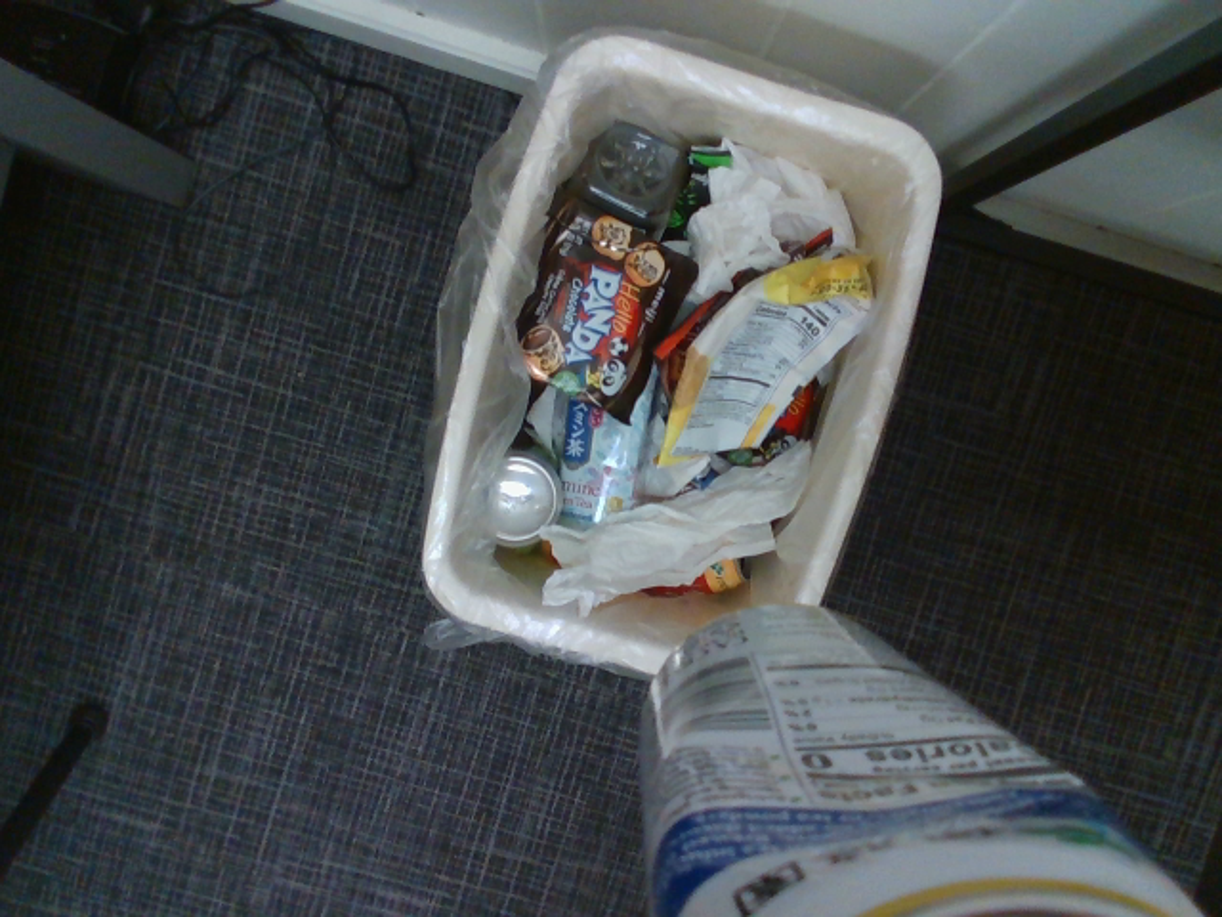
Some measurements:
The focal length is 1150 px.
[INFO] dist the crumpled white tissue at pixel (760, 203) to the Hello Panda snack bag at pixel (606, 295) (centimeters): 10.1
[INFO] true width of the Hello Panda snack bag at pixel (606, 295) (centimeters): 7.9
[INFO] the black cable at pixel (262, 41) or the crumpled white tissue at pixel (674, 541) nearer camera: crumpled white tissue
